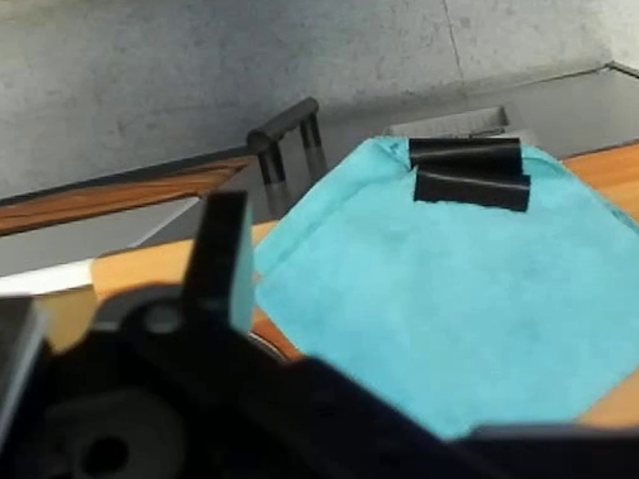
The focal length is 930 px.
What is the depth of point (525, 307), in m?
0.422
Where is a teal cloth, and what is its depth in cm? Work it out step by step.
Location: (486, 310)
Opposite edges: (342, 161), (588, 407)
Size in the image = sqrt((588 - 342)^2 + (407 - 161)^2) = 348 px
True size ≈ 15.9 cm
Depth = focal length * true size / size in the image = 930 * 15.9 / 348 = 42.5 cm
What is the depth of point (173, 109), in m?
1.091
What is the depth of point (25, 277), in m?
0.500
